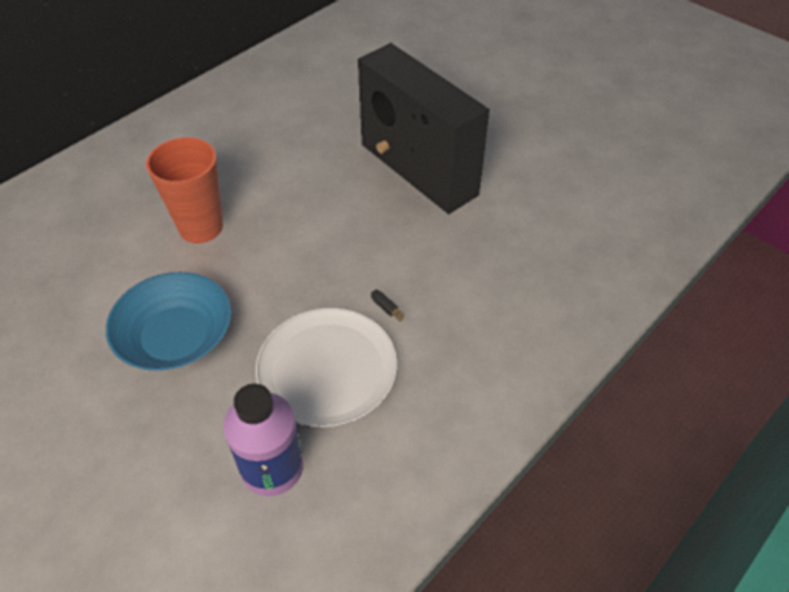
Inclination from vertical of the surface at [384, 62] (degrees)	90
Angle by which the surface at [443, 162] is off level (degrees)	90
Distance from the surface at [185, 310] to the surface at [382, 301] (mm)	205
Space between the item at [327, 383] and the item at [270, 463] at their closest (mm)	14
